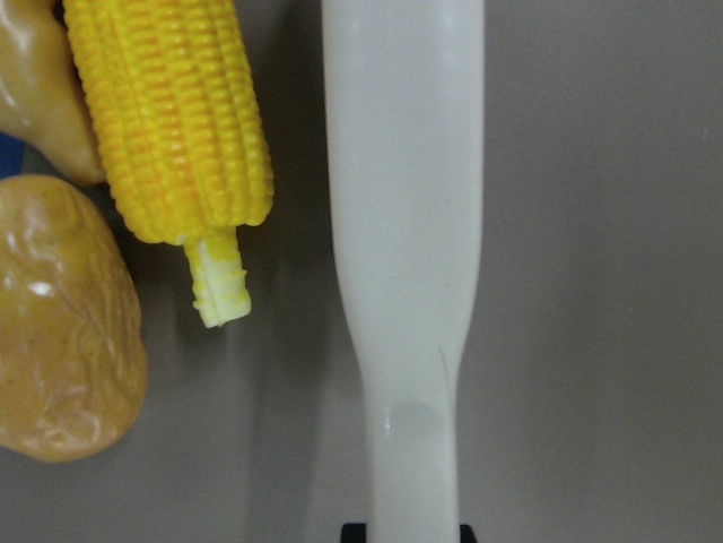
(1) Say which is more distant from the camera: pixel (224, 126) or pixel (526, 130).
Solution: pixel (526, 130)
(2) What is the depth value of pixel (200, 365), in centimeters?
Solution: 20.6 centimeters
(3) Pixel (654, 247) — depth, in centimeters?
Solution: 22.5 centimeters
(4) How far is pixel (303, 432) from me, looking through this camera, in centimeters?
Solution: 21.6 centimeters
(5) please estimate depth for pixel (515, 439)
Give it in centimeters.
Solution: 22.9 centimeters
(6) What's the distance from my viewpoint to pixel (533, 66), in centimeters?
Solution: 20.7 centimeters
